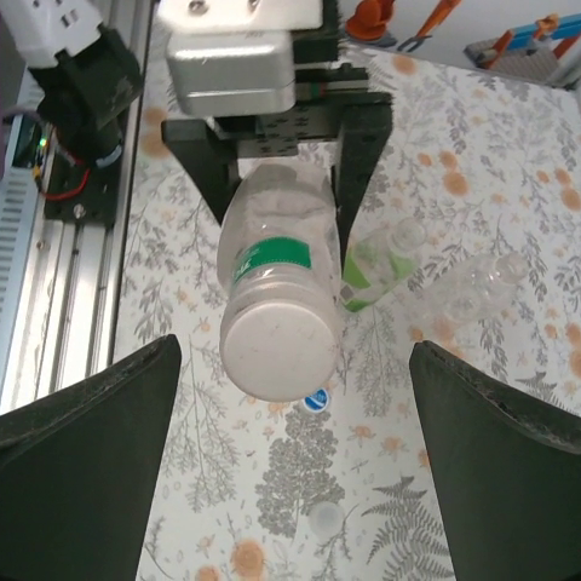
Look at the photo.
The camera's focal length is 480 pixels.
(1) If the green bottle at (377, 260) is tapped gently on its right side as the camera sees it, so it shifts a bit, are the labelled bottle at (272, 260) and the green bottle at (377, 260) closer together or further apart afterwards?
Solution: closer together
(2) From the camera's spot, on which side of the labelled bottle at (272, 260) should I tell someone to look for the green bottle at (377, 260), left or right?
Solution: right
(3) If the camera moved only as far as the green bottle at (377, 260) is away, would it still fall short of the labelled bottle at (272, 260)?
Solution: no
